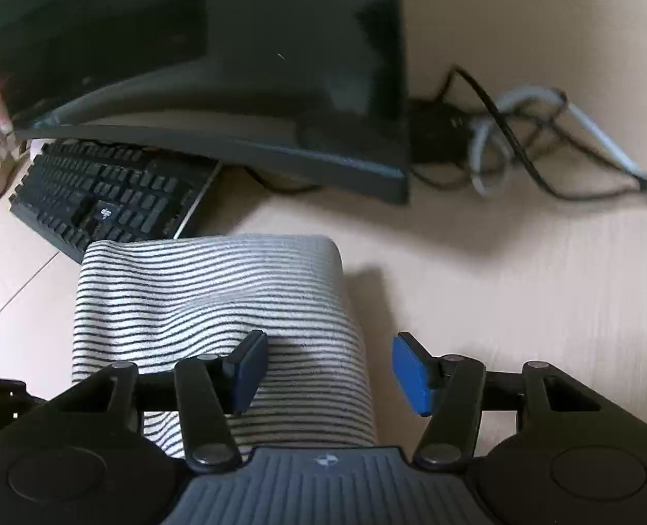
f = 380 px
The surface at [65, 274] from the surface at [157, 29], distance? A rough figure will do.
~252 millimetres

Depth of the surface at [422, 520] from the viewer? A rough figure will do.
~43 millimetres

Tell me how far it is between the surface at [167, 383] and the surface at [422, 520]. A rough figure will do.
~68 millimetres

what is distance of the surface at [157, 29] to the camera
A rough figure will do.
~189 millimetres

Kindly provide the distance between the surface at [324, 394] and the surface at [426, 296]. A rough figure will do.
~123 millimetres

